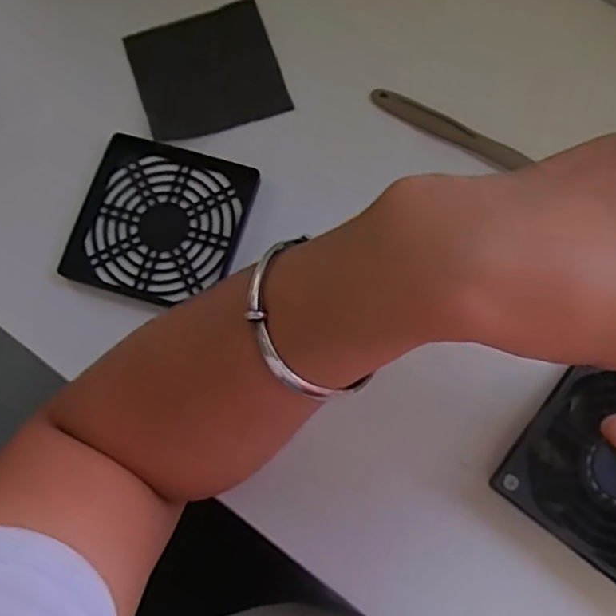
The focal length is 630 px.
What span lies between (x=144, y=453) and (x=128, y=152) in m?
0.23

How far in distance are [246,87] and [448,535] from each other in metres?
0.30

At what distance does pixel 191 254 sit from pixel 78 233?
71 mm

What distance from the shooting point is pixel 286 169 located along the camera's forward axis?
1.311ft

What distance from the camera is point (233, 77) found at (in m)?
0.42

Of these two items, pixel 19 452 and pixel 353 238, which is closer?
pixel 353 238

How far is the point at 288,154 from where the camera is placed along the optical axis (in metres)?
0.40

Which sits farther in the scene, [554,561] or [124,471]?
[554,561]

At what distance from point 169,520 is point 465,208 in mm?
212

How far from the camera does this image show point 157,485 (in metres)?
0.28

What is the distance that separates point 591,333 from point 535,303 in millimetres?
19

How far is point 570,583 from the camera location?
32.5 cm

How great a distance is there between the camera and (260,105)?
41.5 cm

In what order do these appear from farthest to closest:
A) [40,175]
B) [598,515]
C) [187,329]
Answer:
[40,175]
[598,515]
[187,329]

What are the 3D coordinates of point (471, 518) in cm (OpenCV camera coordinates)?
(8.8, 11.4, 33.5)

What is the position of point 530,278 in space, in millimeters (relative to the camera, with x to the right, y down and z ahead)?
(63, -8, 177)

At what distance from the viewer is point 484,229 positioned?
0.586 ft

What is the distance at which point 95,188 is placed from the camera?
405mm

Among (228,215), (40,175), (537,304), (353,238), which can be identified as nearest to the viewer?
(537,304)

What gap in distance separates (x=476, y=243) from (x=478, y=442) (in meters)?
0.20

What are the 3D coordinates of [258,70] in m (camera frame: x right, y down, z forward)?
(-0.032, -0.154, 0.420)

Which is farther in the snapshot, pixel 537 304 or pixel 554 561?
pixel 554 561

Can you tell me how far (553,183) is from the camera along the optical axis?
18.9 centimetres
